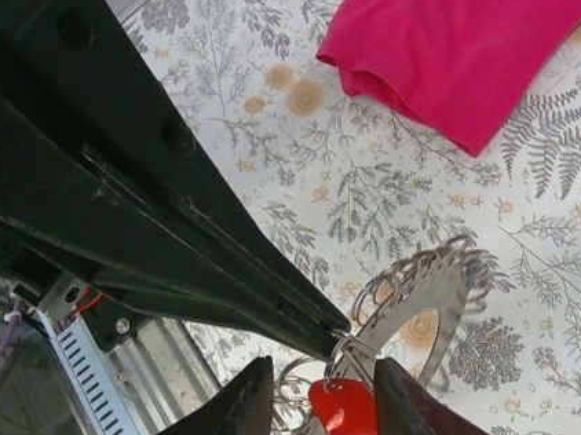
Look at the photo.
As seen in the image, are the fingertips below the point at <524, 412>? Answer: No.
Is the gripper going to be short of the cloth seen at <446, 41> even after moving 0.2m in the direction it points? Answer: Yes.
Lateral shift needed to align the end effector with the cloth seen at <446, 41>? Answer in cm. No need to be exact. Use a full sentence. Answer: Relative to the jaws, the side-to-side position of the cloth seen at <446, 41> is 11cm to the right.
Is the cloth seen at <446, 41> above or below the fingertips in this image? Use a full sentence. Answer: In the image, the cloth seen at <446, 41> is above the fingertips.
